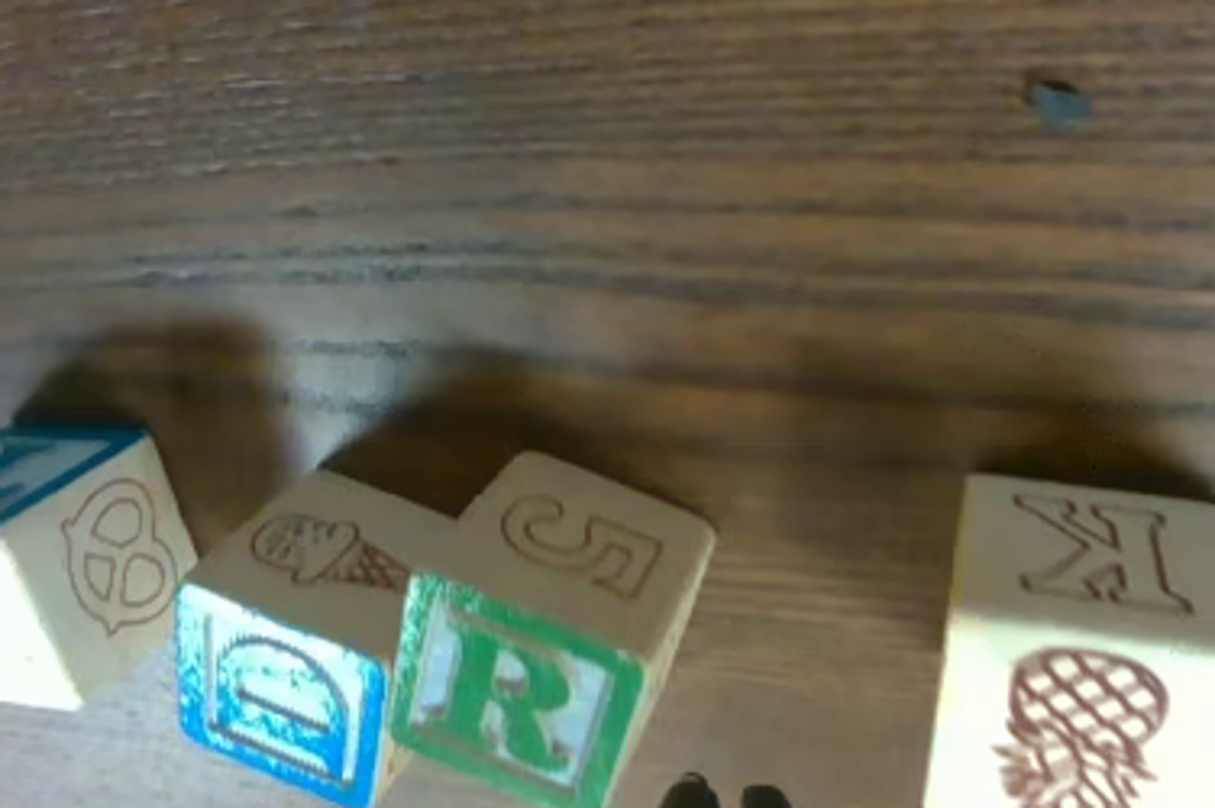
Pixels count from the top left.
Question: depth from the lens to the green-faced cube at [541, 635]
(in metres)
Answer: 0.118 m.

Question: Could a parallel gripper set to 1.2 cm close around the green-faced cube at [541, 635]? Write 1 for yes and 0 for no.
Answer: 0

